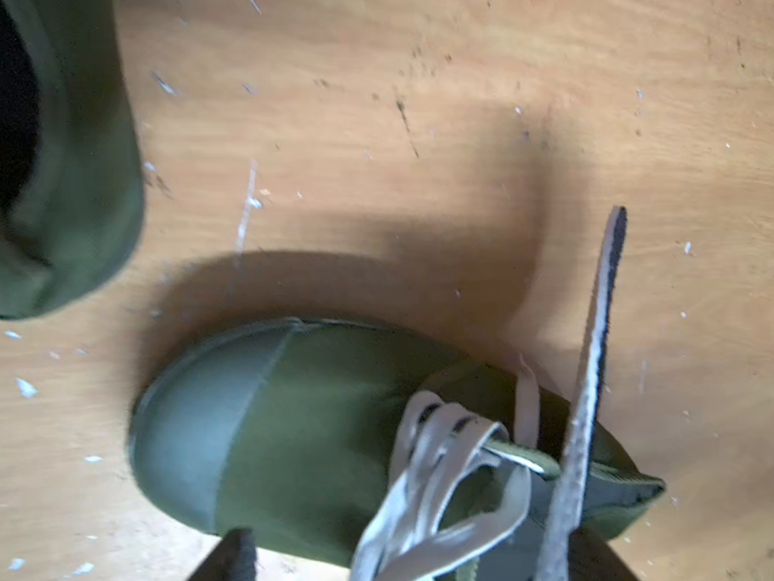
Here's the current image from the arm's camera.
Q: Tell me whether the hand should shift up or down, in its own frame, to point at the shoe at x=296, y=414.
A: Down
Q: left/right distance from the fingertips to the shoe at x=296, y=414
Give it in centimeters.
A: Left: 4.1 centimeters
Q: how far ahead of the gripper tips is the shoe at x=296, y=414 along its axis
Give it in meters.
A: 0.086 meters
